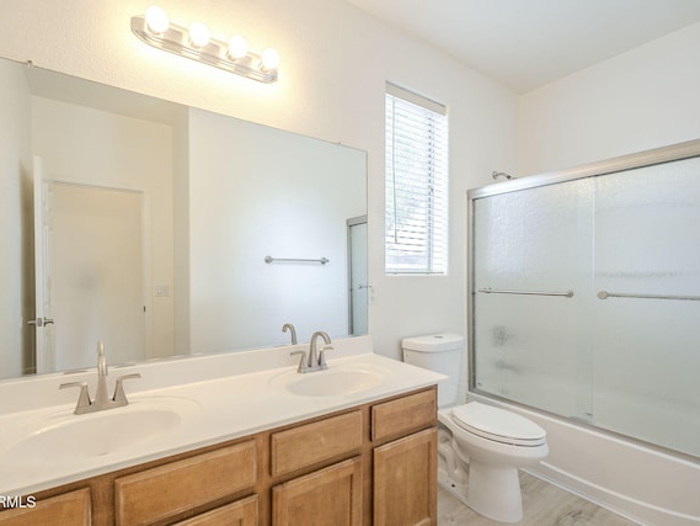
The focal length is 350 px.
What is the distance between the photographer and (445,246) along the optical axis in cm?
244

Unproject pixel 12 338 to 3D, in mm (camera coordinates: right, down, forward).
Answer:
(-1087, 241, 1092)

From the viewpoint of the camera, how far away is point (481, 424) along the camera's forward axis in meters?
1.73

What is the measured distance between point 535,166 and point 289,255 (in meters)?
2.28

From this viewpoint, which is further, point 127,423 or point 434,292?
point 434,292

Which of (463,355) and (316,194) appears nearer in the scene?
(316,194)

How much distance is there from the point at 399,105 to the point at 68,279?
1.94 m

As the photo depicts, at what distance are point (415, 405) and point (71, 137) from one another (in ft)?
5.29

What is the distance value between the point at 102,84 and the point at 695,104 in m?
3.08

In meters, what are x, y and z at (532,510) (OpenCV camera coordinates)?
(0.93, 1.26, 1.81)

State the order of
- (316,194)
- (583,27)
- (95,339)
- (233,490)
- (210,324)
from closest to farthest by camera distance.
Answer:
(233,490) → (95,339) → (210,324) → (316,194) → (583,27)

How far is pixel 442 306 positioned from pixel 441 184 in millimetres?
839

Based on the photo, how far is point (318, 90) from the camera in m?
1.77

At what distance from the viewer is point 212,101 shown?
1458 mm

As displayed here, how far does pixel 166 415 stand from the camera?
110 centimetres

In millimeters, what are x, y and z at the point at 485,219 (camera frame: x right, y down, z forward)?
(975, -313, 2550)

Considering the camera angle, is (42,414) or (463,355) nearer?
(42,414)

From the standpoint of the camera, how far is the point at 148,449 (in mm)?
842

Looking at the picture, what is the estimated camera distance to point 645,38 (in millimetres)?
2235

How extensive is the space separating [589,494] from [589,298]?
1068 millimetres

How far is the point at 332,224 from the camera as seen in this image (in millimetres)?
1858

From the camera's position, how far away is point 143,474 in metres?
0.84

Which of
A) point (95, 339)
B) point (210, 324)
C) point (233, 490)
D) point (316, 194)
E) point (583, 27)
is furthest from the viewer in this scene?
point (583, 27)
